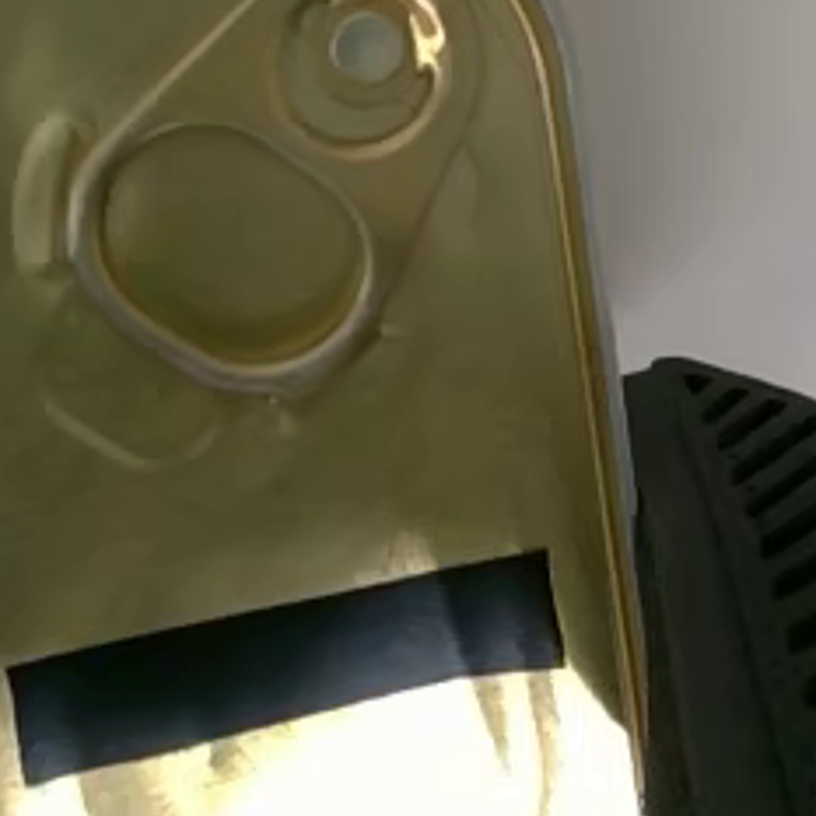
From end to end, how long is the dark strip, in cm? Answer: close to 4.1 centimetres
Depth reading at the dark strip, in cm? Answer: Roughly 10.1 centimetres.
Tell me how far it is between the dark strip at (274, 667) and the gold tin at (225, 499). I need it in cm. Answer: About 1.3 centimetres, straight-line.
